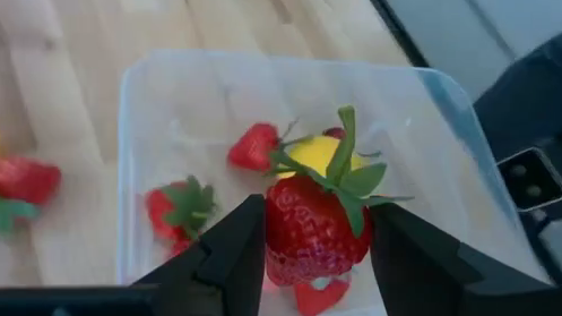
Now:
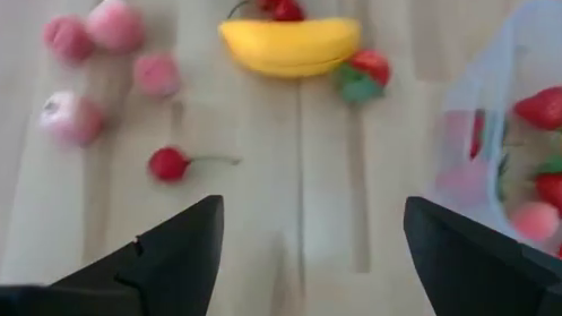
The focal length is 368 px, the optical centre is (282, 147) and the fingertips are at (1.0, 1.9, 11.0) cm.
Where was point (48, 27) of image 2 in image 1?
out of view
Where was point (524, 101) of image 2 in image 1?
[234, 146]
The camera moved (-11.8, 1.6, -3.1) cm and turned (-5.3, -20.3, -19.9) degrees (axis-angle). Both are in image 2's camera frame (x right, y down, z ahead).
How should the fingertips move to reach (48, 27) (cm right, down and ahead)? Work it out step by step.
In image 1: out of view, so can't triangulate
Depth ≈ 22.7 cm
Right of the camera ≈ -14.7 cm
Down from the camera ≈ -7.5 cm
From the fingertips = (right, down, depth) - fingertips = (-14.7, -7.5, 22.7) - (1.0, 1.9, 11.0) = (-15.7, -9.4, 11.7) cm
Between the fingers? no
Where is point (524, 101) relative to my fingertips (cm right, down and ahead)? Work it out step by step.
In image 1: (234, 146)
Lens distortion: small
With the camera's turn undone = (234, 146) rotated by (5.3, 20.3, 19.9) degrees = (373, 118)
Shift in x = 373 - 524 = -151 px
Pixels from centre = 373 - 282 = 91 px
Depth = (focal length × move right - pixels from centre × move ahead) / shift = (368 × (-11.8) - 91 × (-3.1)) / (-151) = (-4342.4 - (-282.1)) / (-151) = -4060.3 / (-151) = 26.9 cm
Right of the camera ≈ 17.9 cm
Down from the camera ≈ -3.4 cm
From the fingertips = (right, down, depth) - fingertips = (17.9, -3.4, 26.9) - (1.0, 1.9, 11.0) = (16.9, -5.3, 15.9) cm
Between the fingers? no
